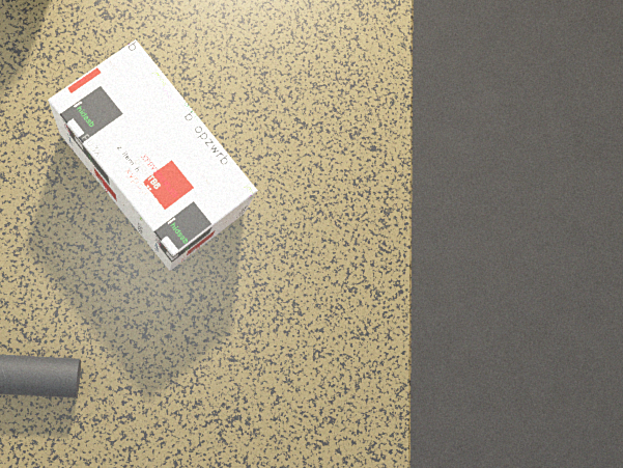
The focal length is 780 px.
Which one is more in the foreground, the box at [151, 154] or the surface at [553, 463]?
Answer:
the box at [151, 154]
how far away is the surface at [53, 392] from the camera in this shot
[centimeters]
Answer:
48.1 centimeters
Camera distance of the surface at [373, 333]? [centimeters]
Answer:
55.2 centimeters
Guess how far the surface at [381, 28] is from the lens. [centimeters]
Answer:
59.6 centimeters
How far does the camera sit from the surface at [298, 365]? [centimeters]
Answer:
53.6 centimeters
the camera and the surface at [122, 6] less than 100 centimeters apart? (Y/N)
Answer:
Y
